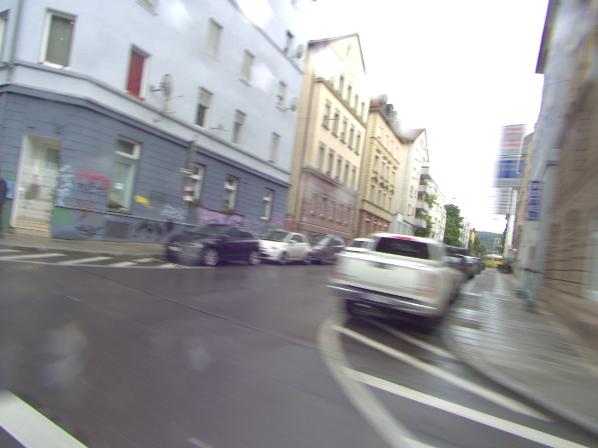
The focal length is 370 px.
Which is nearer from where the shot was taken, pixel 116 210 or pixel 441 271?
pixel 441 271

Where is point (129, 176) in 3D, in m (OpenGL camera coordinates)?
(-6.83, 1.85, -14.54)

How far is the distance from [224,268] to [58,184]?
6.11 meters

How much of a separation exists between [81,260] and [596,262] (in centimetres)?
1253

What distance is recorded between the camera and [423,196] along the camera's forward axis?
214 ft

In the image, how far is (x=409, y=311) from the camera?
6.26 meters

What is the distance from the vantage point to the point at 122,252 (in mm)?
11537

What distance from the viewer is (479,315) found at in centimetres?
949

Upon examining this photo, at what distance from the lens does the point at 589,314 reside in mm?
7475

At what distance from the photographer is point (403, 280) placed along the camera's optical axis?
6357mm

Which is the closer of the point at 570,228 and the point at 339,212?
the point at 570,228

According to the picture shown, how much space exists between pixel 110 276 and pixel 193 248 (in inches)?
146

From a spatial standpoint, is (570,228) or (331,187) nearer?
(570,228)

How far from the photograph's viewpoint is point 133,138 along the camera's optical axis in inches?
545

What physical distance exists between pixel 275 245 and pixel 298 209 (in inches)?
453

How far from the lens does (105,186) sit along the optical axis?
42.8ft

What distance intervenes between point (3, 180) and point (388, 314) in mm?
11411

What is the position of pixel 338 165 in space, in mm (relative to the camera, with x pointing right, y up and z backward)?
(3418, 4850, -32353)

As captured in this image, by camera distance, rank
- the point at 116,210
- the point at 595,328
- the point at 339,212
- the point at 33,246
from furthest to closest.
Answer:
1. the point at 339,212
2. the point at 116,210
3. the point at 33,246
4. the point at 595,328

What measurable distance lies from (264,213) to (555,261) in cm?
1512

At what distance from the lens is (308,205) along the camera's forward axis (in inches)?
1087

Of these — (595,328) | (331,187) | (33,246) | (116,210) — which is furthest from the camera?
(331,187)

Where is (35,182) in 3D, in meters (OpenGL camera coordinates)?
(-8.80, 1.36, -11.90)
